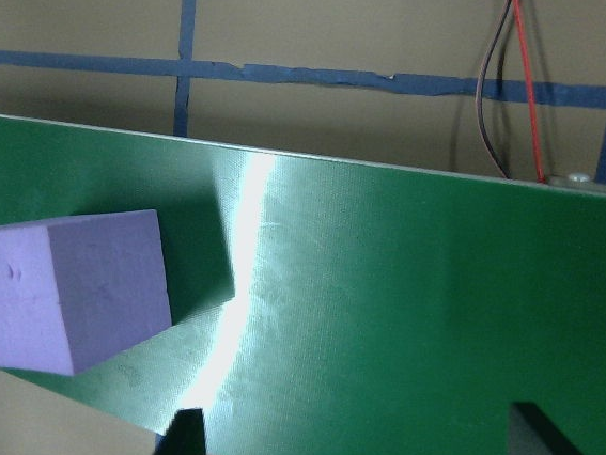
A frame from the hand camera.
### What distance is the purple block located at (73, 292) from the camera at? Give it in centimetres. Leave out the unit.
19.5

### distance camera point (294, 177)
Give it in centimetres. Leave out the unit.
20.8

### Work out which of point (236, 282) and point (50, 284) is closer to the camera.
point (50, 284)

